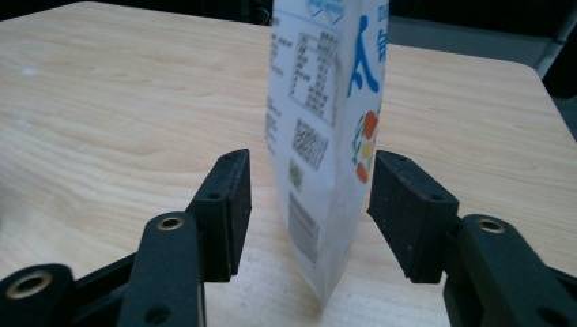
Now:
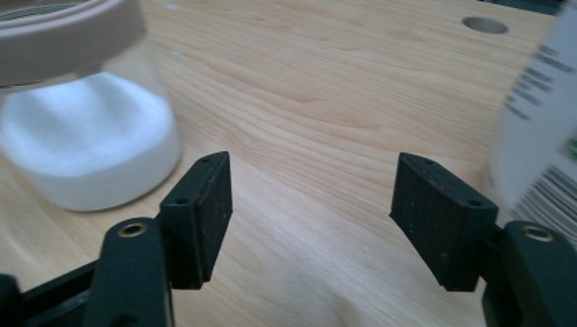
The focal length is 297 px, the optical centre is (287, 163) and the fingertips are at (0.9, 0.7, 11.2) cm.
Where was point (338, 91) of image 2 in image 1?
[180, 139]
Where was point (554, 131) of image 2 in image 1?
[284, 162]
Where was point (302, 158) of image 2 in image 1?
[128, 212]
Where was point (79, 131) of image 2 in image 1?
out of view
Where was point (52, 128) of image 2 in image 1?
out of view
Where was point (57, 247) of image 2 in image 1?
out of view
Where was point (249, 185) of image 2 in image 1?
[67, 249]
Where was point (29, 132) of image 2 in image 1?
out of view
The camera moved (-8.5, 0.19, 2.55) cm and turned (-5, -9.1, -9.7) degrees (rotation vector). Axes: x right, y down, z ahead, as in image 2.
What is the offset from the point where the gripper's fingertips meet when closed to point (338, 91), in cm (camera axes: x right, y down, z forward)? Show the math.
Same point in image 1: (180, 139)
Lens distortion: small
With the camera's turn undone = (180, 139) rotated by (5, 9.1, 9.7) degrees = (237, 101)
Parallax in x = 237 − 338 = -101 px
Pixels from centre = 237 − 287 = -50 px
Depth = (focal length × move right − pixels from centre × move ahead) / parallax = (297 × (-8.5) − (-50) × 2.55) / (-101) = (-2524.5 − (-127.5)) / (-101) = -2397 / (-101) = 23.7 cm
Right of the camera = (x − centre x) × depth / focal length = (338 − 287) × 23.7 / 297 = 4.1 cm
Down from the camera = (y − centre y) × depth / focal length = (91 − 163) × 23.7 / 297 = -5.7 cm
From the fingertips = (right, down, depth) − fingertips = (4.1, -5.7, 23.7) − (0.9, 0.7, 11.2) = (3.2, -6.4, 12.5) cm
Would the fingertips close on that exact spot? no
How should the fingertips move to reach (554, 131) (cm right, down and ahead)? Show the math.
Same point in image 1: (284, 162)
Lens distortion: small
With the camera's turn undone = (284, 162) rotated by (5, 9.1, 9.7) degrees = (334, 139)
Parallax in x = 334 − 554 = -220 px
Pixels from centre = 334 − 287 = 47 px
Depth = (focal length × move right − pixels from centre × move ahead) / parallax = (297 × (-8.5) − 47 × 2.55) / (-220) = (-2524.5 − 119.85) / (-220) = -2644.35 / (-220) = 12.0 cm
Right of the camera = (x − centre x) × depth / focal length = (554 − 287) × 12.0 / 297 = 10.8 cm
Down from the camera = (y − centre y) × depth / focal length = (131 − 163) × 12.0 / 297 = -1.3 cm
From the fingertips = (right, down, depth) − fingertips = (10.8, -1.3, 12.0) − (0.9, 0.7, 11.2) = (9.9, -2.0, 0.8) cm
Would the fingertips close on that exact spot? no
